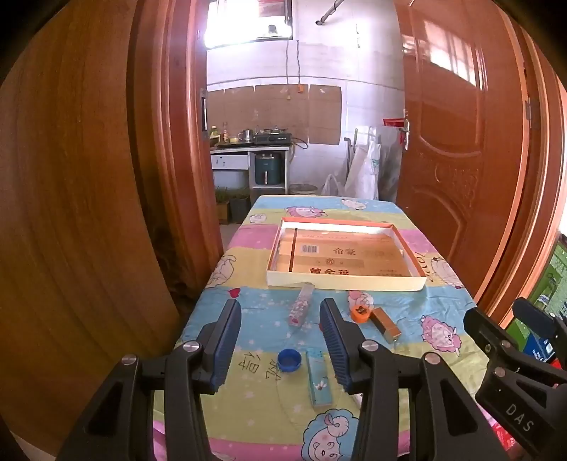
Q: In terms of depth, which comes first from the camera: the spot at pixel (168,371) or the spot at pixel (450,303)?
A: The spot at pixel (168,371).
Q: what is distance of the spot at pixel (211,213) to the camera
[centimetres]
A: 41.1 cm.
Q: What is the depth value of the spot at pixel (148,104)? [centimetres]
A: 21.0 cm.
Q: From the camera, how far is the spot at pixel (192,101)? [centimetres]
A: 27.1 cm.
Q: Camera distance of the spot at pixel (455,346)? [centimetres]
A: 23.4 cm.
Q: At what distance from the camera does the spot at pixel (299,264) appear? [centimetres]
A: 43.3 cm.
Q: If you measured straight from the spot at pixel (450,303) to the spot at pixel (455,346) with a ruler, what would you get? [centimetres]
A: 10.5 cm.
